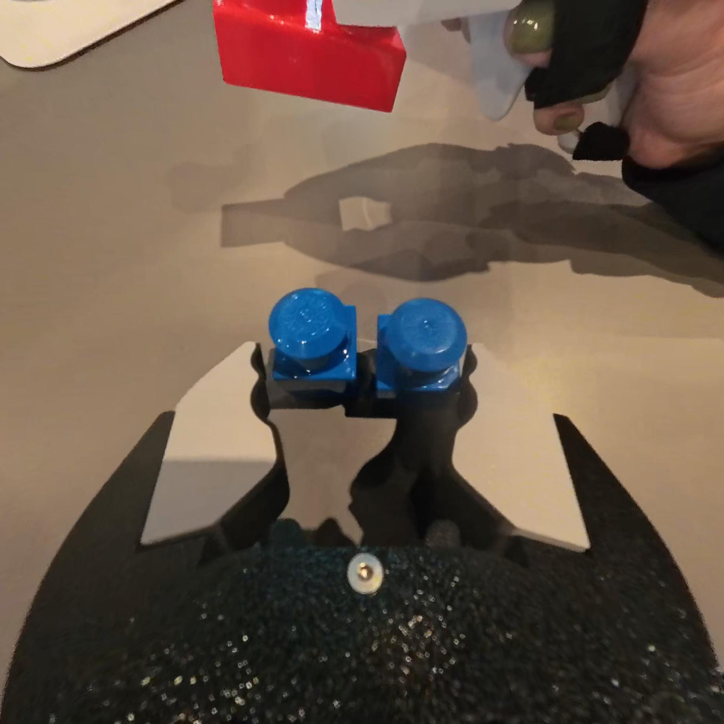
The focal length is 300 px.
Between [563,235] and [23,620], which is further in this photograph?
[563,235]

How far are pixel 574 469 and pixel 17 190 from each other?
0.323 metres

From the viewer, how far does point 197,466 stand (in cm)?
7.1

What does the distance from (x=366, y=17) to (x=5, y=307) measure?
0.222 meters

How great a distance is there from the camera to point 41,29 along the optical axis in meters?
0.242

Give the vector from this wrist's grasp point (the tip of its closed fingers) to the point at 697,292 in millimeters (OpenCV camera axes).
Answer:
(183, -29, 23)

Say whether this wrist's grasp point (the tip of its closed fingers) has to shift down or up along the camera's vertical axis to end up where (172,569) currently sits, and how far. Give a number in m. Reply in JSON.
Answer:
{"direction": "down", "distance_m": 0.045}

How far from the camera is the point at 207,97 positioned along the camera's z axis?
221mm

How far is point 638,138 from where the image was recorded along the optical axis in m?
0.139

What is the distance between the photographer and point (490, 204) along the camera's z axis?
0.618 ft

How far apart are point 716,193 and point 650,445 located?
0.384 feet

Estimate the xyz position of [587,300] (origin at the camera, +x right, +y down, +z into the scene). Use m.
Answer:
(0.123, -0.033, 0.166)

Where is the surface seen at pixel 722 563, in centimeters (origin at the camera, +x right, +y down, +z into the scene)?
(14.9, 8.3, 12.5)

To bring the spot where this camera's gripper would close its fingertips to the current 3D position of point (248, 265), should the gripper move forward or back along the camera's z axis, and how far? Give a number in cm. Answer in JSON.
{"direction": "forward", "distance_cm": 3.0}

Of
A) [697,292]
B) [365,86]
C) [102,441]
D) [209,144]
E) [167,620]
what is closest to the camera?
[167,620]

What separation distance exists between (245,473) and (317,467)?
7.3cm

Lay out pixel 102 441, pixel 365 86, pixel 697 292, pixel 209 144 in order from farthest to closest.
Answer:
pixel 209 144 > pixel 697 292 > pixel 102 441 > pixel 365 86

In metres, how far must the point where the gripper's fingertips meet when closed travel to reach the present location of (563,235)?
0.141

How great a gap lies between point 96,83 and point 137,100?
4.0 centimetres

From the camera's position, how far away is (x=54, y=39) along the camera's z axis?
0.238m

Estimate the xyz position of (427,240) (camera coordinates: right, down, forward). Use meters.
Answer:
(0.039, -0.072, 0.180)

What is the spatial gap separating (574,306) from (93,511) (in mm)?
208

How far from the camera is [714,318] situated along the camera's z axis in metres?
0.162

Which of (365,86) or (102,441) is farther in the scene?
(102,441)

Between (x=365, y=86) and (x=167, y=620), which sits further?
(x=365, y=86)

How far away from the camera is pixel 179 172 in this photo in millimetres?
198

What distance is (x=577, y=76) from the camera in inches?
3.75
